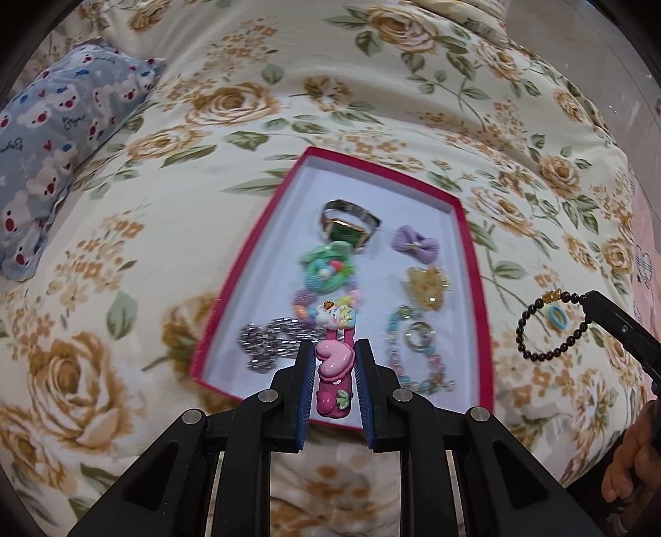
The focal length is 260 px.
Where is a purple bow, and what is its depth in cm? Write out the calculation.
Pixel: (414, 243)
Edges: (394, 234), (438, 254)
Size in pixels = sqrt((438 - 394)**2 + (254 - 234)**2) = 48 px
True size ~ 5.1 cm
Distance = focal length * true size / size in pixels = 260 * 5.1 / 48 = 27.6 cm
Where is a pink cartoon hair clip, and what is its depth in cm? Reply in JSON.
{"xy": [334, 371], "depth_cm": 11.7}
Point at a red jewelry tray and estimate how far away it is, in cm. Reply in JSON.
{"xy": [472, 265], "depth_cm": 24.5}
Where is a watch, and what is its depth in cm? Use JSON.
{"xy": [349, 226], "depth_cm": 22.6}
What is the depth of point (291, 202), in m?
0.264
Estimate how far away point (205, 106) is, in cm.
36.9
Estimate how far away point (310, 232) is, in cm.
24.5
